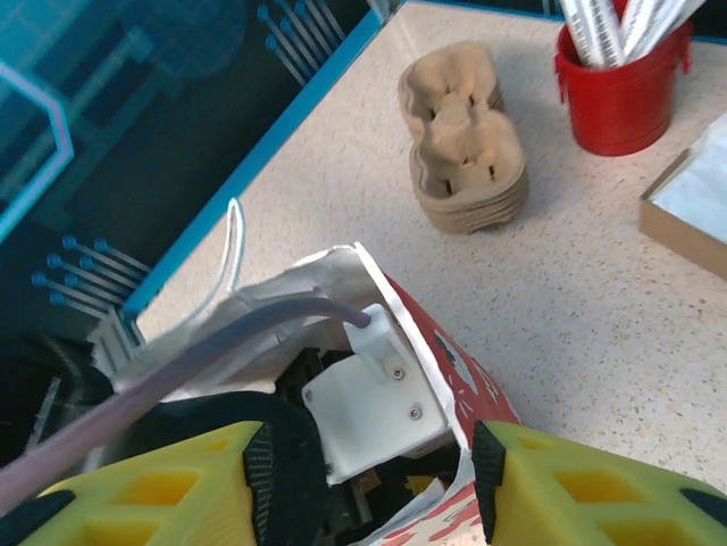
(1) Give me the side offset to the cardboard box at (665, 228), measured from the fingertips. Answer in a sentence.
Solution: Measured left/right from the fingertips, the cardboard box at (665, 228) sits 25.0 centimetres right.
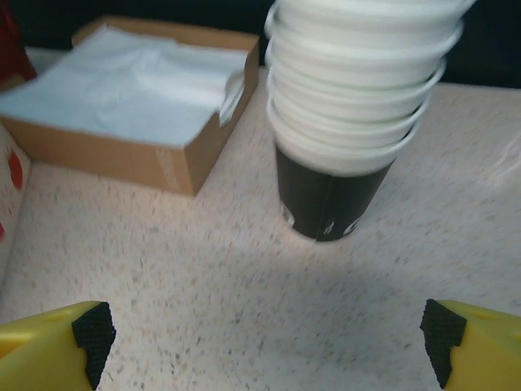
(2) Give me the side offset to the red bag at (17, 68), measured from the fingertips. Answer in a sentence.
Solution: Measured left/right from the fingertips, the red bag at (17, 68) sits 25.9 centimetres left.
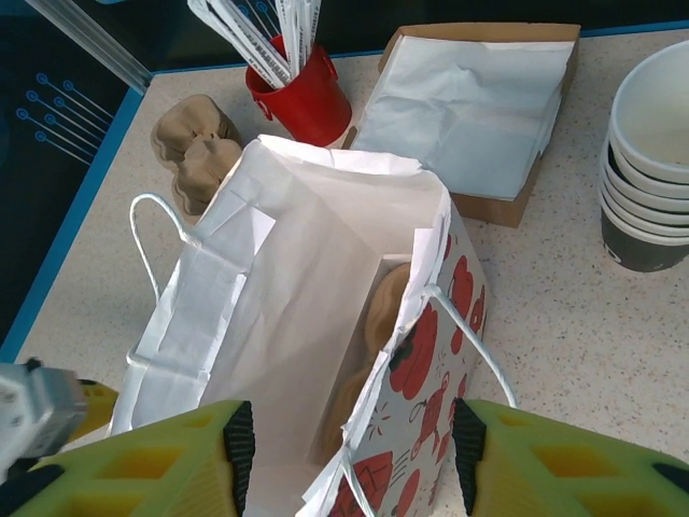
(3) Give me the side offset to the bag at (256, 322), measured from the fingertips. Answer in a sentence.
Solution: Measured left/right from the fingertips, the bag at (256, 322) sits 6.5 centimetres left.
